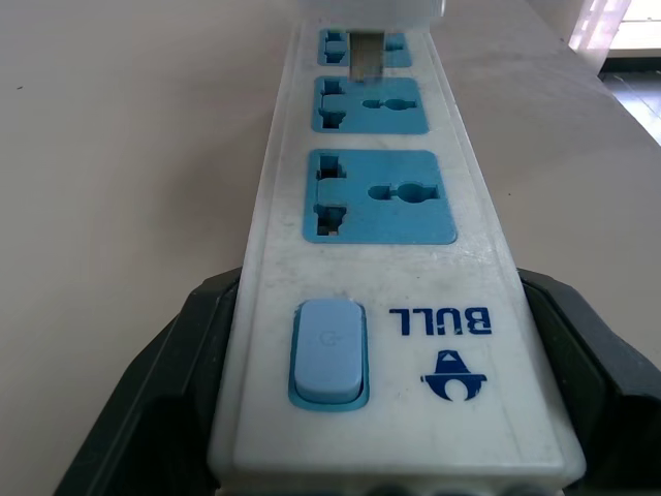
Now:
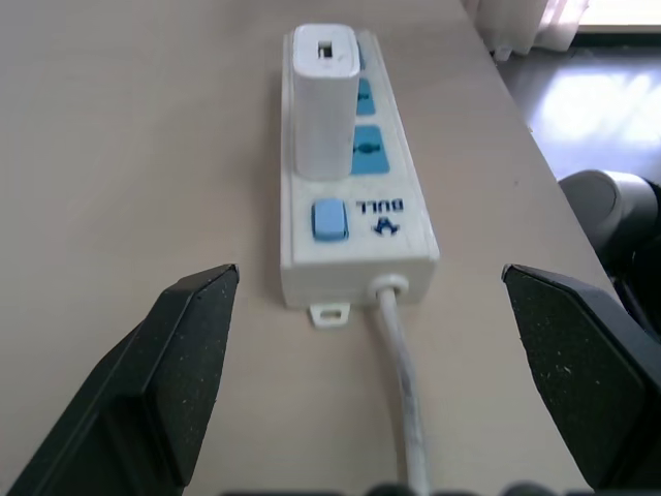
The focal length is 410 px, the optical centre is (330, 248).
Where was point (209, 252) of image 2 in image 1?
hidden
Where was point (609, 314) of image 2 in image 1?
on the gripper
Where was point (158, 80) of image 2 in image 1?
[125, 84]
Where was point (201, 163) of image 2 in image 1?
[164, 197]
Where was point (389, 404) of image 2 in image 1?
out of view
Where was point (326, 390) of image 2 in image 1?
out of view
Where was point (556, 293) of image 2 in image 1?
on the gripper
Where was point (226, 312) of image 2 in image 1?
on the gripper
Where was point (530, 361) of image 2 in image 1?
on the gripper
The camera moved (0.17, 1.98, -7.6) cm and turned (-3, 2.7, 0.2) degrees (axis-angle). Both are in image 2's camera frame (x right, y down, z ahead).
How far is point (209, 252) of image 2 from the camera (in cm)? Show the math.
Match in image 1: hidden, so can't triangulate
Depth by eye ≈ 18.7 cm
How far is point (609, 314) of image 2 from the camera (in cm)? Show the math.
Match in image 1: it moves with the camera, so can't triangulate
Depth by eye ≈ 7.0 cm
